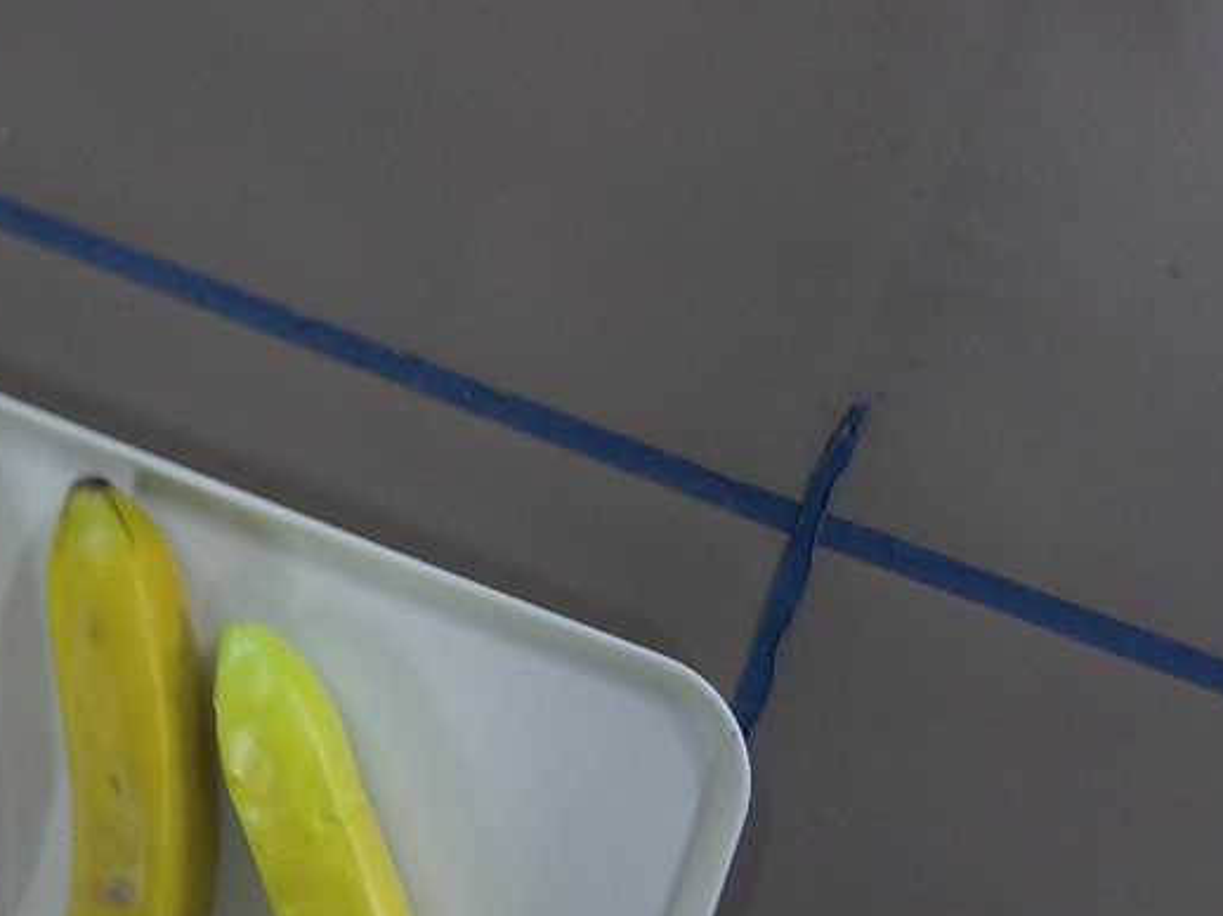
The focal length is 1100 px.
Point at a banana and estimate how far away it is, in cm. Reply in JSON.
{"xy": [308, 815], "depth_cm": 29.0}
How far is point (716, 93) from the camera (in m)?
0.341
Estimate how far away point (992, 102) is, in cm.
33.8
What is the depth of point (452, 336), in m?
0.336
